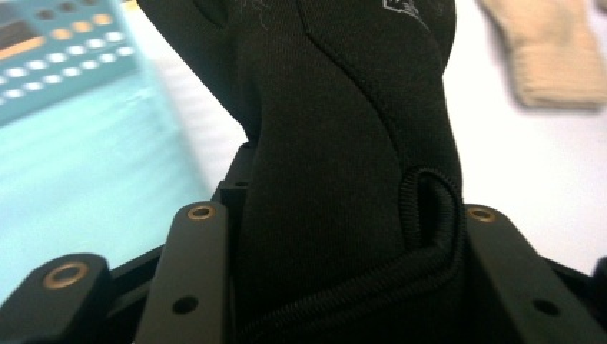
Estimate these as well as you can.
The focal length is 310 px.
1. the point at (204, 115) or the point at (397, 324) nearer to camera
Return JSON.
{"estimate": "point at (397, 324)"}
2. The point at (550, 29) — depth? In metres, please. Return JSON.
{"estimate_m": 0.262}
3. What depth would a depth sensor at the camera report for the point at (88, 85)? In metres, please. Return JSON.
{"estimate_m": 0.261}
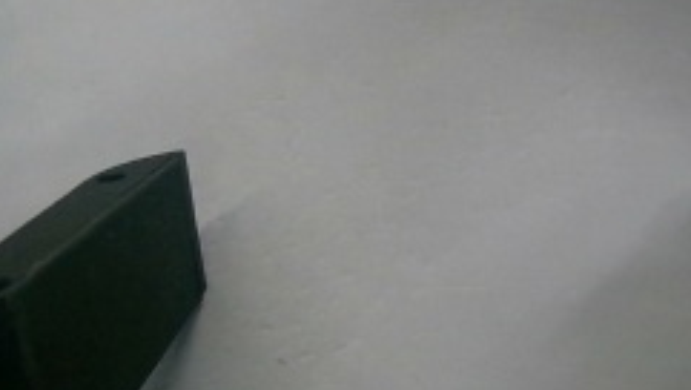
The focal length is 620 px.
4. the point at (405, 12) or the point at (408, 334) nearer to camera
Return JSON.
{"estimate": "point at (408, 334)"}
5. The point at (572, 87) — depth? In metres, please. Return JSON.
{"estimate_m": 0.108}
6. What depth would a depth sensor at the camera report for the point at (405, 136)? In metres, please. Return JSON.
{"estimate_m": 0.108}
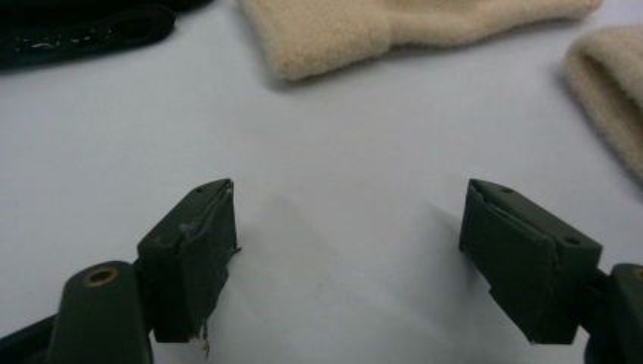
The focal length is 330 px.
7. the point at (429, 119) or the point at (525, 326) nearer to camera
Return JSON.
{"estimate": "point at (525, 326)"}
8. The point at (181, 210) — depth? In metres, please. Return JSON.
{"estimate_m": 0.075}
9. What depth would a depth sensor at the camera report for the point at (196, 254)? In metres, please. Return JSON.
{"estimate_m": 0.067}
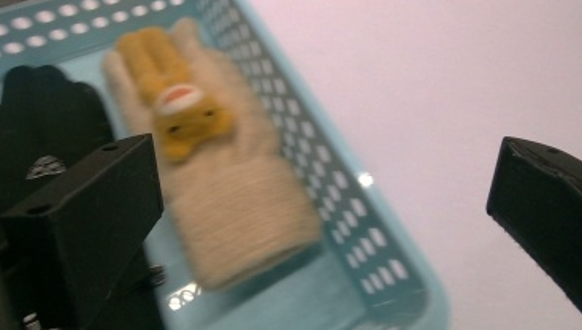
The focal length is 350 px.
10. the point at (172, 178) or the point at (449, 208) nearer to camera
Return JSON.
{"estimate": "point at (172, 178)"}
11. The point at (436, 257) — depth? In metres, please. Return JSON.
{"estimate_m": 0.212}
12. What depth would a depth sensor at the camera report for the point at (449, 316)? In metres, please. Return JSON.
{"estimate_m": 0.197}
